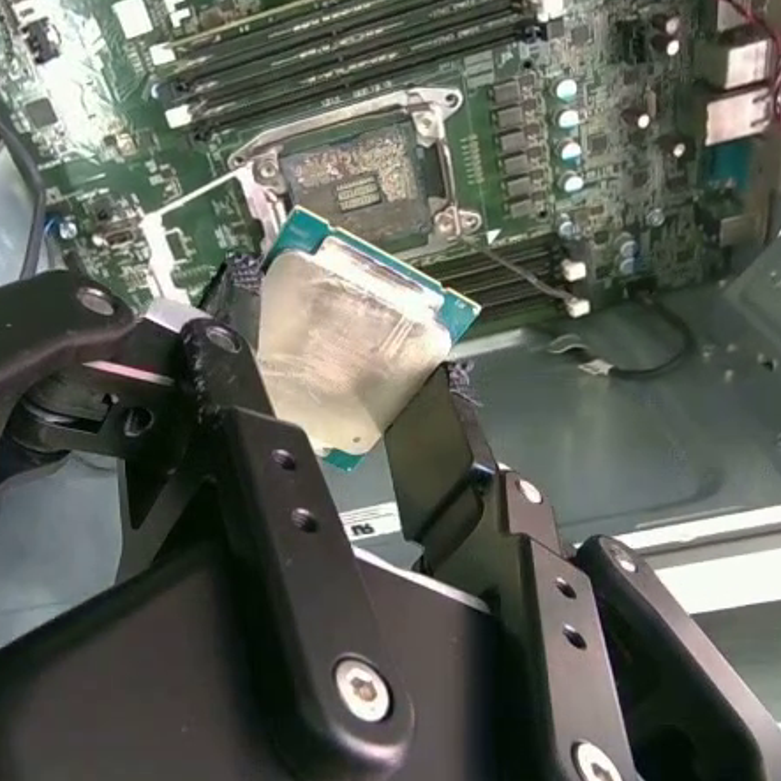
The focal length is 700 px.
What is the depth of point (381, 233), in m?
0.32
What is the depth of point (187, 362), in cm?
10.7
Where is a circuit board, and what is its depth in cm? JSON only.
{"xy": [457, 115], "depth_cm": 29.4}
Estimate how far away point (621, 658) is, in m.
0.10
